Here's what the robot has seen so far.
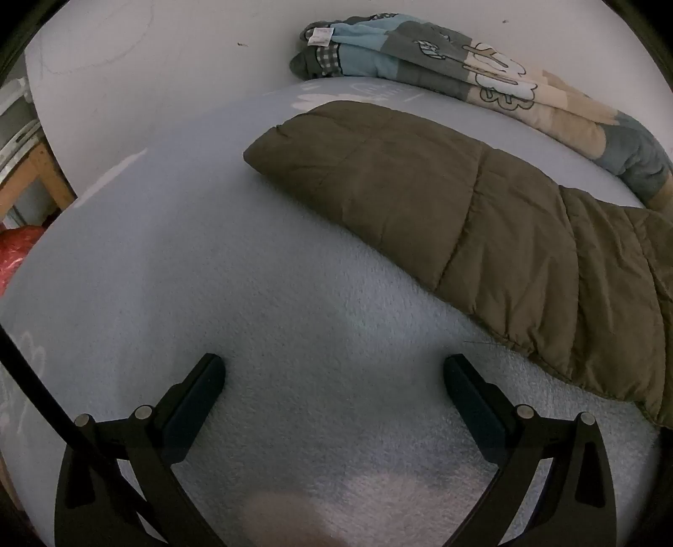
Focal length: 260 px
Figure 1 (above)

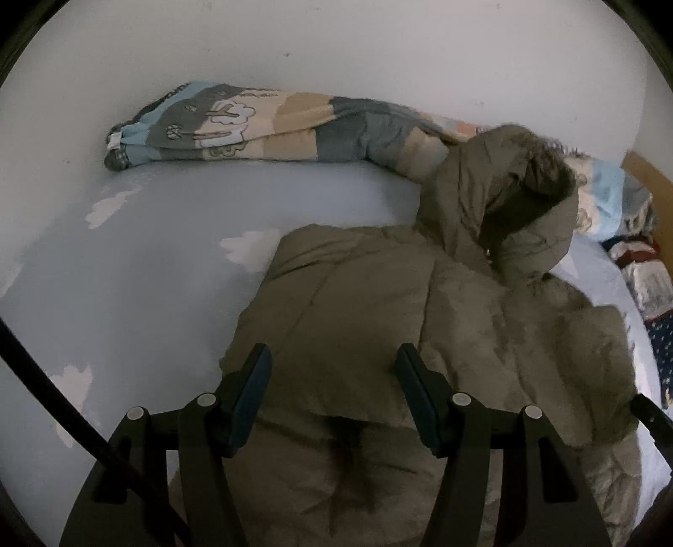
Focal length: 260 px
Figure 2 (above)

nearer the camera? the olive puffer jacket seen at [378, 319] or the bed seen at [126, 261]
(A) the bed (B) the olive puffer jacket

B

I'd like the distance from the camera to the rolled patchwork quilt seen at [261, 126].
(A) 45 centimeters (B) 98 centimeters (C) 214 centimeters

A

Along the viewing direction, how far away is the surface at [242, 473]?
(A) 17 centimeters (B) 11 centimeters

B

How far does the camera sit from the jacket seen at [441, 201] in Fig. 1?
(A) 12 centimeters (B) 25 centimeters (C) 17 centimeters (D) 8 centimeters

A

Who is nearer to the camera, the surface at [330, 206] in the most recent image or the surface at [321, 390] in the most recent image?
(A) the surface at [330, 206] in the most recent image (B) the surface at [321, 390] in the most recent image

B

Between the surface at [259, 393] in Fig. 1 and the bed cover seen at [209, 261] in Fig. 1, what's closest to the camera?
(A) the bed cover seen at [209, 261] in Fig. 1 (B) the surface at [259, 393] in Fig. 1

B

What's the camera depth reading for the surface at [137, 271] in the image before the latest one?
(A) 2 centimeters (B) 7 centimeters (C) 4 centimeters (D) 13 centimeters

D

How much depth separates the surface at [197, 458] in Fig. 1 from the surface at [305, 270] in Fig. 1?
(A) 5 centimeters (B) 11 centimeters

A

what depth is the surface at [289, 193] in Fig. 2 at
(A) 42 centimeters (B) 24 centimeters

A

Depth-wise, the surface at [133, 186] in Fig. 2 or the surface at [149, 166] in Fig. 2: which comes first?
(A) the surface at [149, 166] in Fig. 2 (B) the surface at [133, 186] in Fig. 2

B

